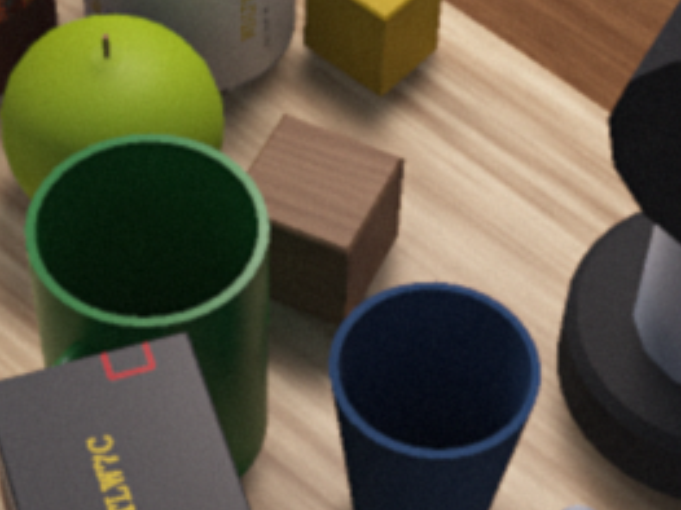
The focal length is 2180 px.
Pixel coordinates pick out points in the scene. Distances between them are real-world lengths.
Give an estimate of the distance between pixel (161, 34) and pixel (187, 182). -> Around 91 mm.
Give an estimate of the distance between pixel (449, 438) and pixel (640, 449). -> Around 67 mm.
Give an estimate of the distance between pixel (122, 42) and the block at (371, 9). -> Around 106 mm.
